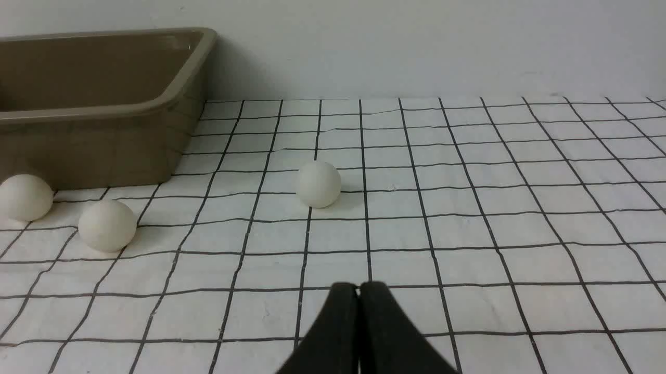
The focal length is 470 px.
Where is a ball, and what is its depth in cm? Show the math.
Position in the image: (318, 179)
Edge pixels: (318, 161), (318, 207)
Size in the image = 207 - 161 = 46 px
True size ~ 3.9 cm
Distance = focal length * true size / size in the image = 470 * 3.9 / 46 = 39.8 cm
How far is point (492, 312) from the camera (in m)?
0.302
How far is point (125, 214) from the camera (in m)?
0.364
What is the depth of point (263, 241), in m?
0.369
